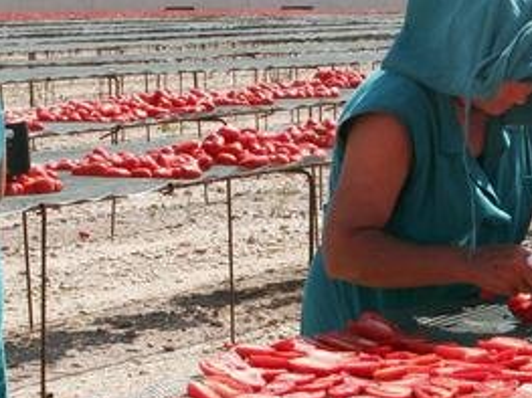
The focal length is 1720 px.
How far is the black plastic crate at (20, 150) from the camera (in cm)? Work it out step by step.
Edge pixels: (17, 121), (19, 177)
Actual size ≈ 20.4 cm
Size in the image = sqrt((19 - 17)^2 + (177 - 121)^2) = 56 px
Depth = focal length * actual size / size in the image = 1720 * 20.4 / 56 = 626.6 cm
